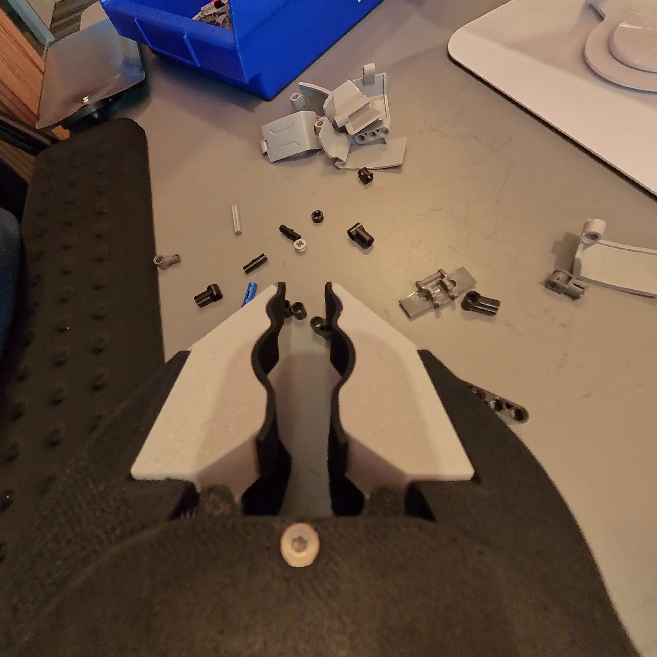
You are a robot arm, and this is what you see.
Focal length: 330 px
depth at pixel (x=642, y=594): 124 mm.
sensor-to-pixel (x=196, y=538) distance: 50 mm.
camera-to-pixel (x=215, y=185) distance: 237 mm.
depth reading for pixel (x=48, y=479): 147 mm.
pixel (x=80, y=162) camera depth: 243 mm.
